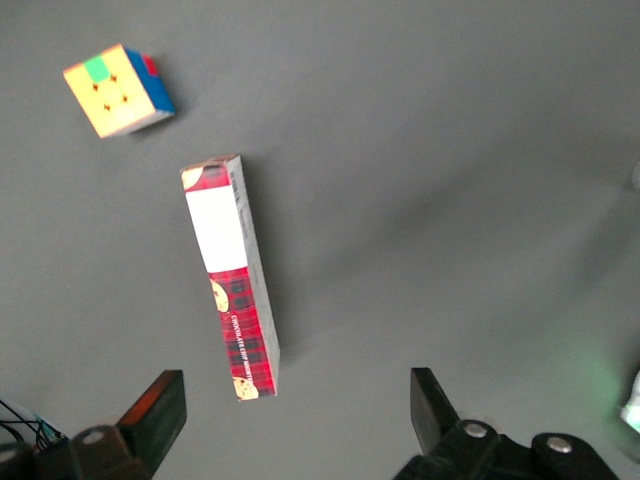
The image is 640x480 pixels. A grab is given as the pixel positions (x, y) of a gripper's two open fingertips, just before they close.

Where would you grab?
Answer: [[209, 289], [273, 287]]

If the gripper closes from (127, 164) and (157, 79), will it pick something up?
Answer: No

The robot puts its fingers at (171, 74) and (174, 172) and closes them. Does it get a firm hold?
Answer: No

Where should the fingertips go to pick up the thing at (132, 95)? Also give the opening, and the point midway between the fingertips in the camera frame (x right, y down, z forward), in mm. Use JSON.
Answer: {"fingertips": [[101, 48], [146, 139]], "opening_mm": 83, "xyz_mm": [-183, -138, 356]}

